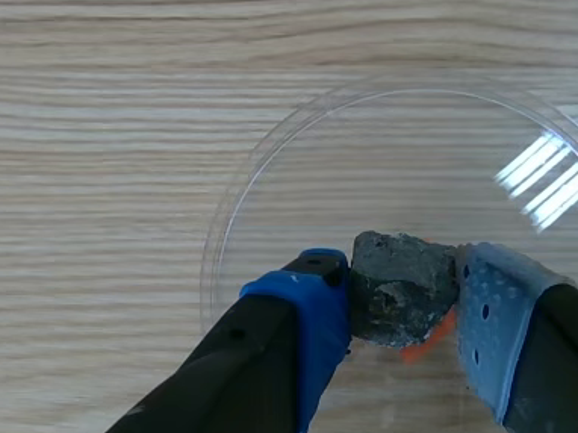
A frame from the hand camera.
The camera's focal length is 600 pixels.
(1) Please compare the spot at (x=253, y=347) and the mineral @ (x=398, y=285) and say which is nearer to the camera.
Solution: The spot at (x=253, y=347), it seems.
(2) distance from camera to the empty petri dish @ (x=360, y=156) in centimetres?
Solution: Approximately 13.9 centimeters.
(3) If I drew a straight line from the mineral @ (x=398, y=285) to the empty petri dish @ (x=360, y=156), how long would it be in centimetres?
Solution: Around 3.1 centimeters.
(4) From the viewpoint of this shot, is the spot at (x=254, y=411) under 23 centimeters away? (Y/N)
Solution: Y
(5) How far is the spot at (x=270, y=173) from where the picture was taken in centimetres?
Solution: Roughly 14.3 centimeters.
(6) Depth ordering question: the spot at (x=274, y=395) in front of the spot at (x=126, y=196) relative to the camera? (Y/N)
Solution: Y
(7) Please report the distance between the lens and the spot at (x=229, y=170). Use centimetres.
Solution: Roughly 14.5 centimeters from the viewpoint.
